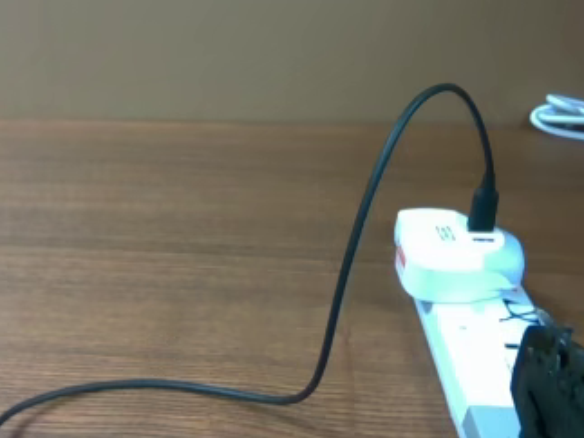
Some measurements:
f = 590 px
If you stood in front of the camera looking at it, would the white adapter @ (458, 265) be on your left? Answer: yes
Suppose two copies of the white adapter slid sideways at the same speed in opposite directions. Which way, right or left, is the one that exits the photo first going? Answer: right
